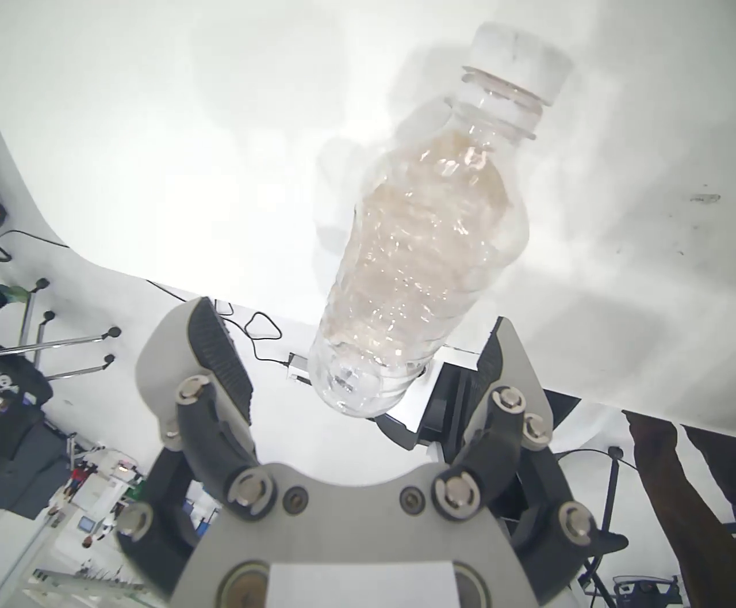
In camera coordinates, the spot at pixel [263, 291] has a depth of 20 cm.
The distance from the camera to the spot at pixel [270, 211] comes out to 16 cm.
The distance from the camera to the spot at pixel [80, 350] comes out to 179 cm.
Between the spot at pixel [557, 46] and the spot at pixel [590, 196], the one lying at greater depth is the spot at pixel [590, 196].
